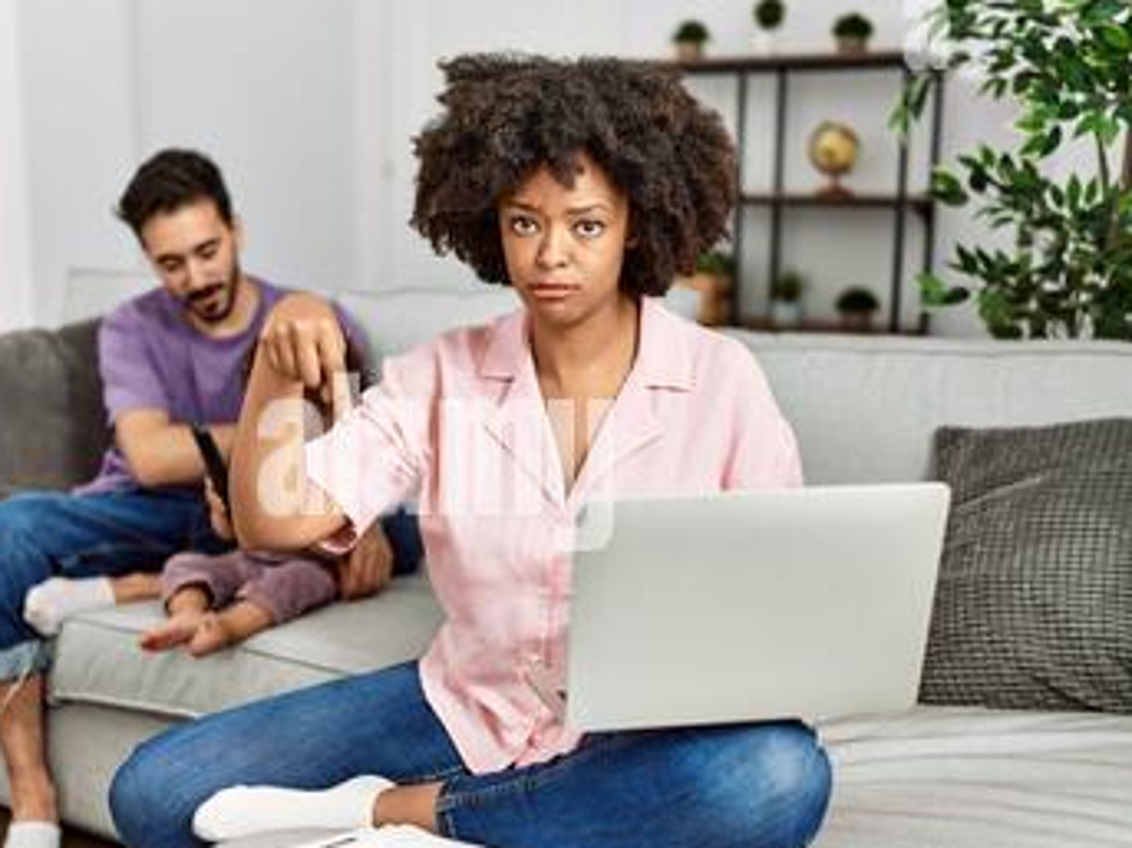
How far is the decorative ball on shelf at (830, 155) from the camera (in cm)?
451.6
